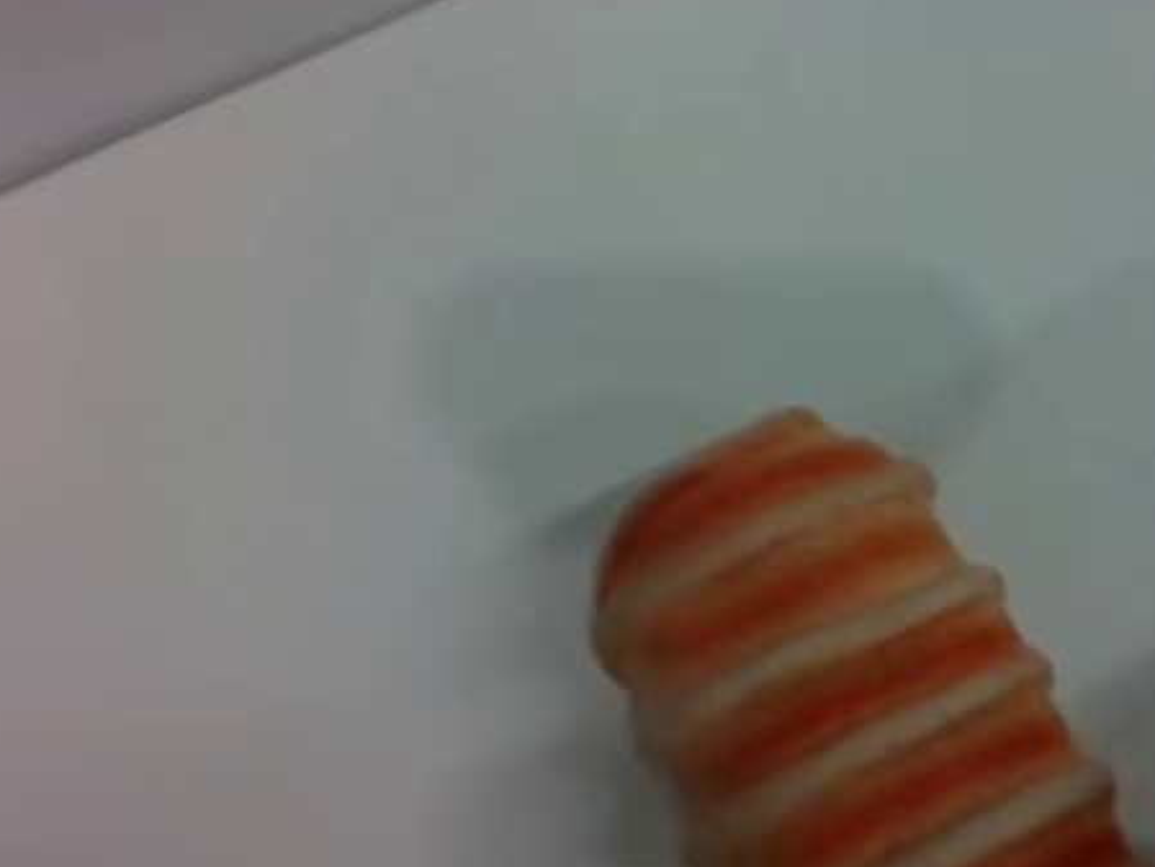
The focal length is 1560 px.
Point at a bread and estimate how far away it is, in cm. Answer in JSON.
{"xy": [904, 824], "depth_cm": 22.3}
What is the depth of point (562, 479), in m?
0.293
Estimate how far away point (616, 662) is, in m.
0.252
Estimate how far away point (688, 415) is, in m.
0.296
